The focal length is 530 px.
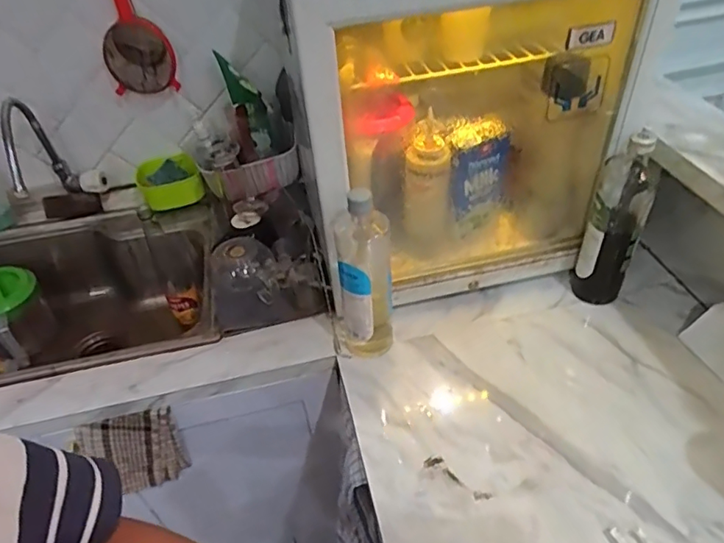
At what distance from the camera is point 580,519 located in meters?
0.60

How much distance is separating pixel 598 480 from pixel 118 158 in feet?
3.50

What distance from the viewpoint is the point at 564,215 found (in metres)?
0.84

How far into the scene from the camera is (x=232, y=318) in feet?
2.81

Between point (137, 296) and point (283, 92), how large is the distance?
542 millimetres

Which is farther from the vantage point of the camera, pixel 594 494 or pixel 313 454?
pixel 313 454

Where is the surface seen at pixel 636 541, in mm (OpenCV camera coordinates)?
(295, 291, 571)

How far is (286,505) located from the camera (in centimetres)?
104.2

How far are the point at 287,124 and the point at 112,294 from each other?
534mm

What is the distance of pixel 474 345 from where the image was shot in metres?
0.80

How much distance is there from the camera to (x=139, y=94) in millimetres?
1054

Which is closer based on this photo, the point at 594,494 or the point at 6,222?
the point at 594,494

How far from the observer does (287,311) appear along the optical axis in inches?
33.43

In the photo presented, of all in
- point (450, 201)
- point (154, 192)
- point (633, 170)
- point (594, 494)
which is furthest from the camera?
point (154, 192)

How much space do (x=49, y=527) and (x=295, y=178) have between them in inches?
34.13

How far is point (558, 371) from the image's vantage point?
0.75m

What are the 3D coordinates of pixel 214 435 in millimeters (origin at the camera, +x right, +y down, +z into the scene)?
(-241, 269, 867)

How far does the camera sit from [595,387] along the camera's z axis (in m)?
0.72

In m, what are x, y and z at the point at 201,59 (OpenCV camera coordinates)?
(-0.299, -0.394, 0.986)

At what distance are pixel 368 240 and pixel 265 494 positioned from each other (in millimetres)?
622

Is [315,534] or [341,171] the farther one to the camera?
[315,534]

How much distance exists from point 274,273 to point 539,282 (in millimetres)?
438

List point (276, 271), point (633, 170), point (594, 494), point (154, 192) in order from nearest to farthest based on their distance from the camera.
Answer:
point (594, 494) < point (633, 170) < point (276, 271) < point (154, 192)
